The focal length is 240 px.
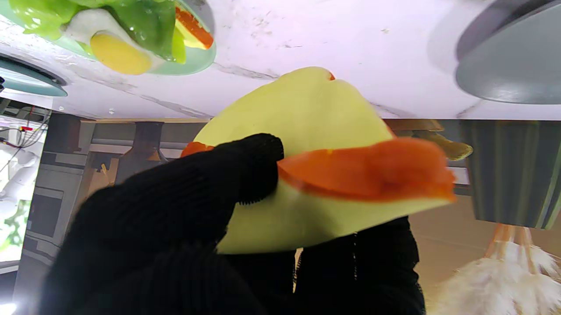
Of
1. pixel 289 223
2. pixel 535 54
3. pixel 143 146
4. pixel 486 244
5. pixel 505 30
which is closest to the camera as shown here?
pixel 289 223

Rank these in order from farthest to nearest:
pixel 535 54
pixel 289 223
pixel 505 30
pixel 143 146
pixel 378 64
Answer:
pixel 143 146 → pixel 378 64 → pixel 535 54 → pixel 505 30 → pixel 289 223

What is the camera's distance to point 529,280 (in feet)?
1.061

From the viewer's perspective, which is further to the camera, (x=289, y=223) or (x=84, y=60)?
(x=84, y=60)

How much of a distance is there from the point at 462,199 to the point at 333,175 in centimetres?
39.4

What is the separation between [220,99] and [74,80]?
0.277 metres

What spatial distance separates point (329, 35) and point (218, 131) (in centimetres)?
13.9

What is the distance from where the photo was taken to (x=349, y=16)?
7.01 inches

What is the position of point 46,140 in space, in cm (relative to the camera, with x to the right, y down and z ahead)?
(-82.6, -8.4, 86.8)

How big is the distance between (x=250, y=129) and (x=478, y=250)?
42.8 cm

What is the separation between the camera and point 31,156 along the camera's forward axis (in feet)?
4.475

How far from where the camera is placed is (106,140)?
759 millimetres

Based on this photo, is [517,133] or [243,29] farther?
[517,133]

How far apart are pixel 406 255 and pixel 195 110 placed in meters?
0.530

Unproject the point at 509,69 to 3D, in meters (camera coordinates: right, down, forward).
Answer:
(0.188, -0.074, 0.185)

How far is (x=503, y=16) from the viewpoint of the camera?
0.505ft

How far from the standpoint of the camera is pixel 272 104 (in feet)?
0.421

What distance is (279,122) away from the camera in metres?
0.122

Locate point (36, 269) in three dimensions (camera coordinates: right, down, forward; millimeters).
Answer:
(-789, 357, 788)

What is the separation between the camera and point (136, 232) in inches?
1.99

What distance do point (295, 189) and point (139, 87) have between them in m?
0.444

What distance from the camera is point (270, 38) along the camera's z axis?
0.222m

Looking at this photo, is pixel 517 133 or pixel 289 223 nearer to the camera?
pixel 289 223
